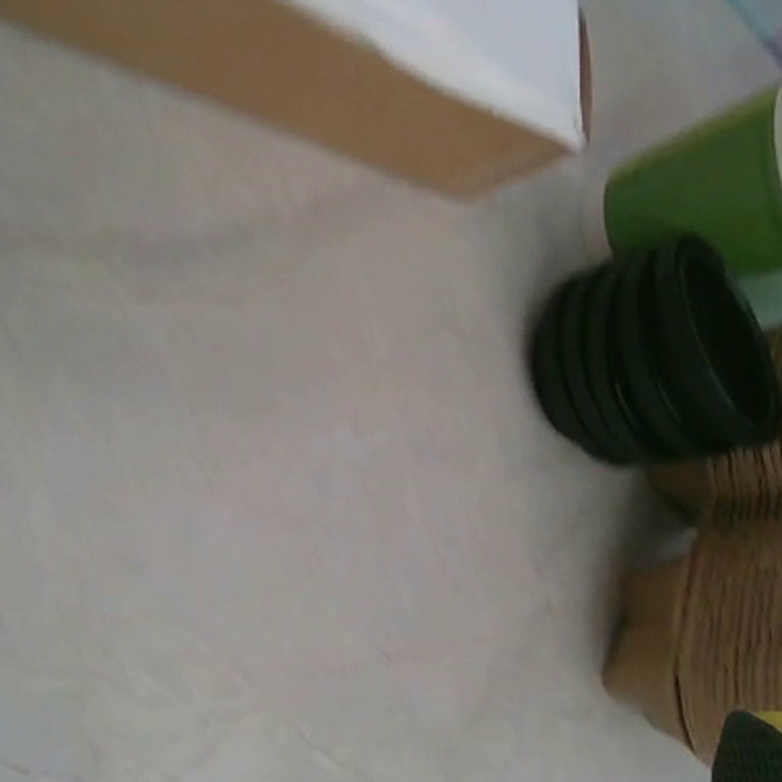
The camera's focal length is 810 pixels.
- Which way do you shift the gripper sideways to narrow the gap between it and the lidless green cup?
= right
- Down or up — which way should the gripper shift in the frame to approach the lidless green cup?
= up
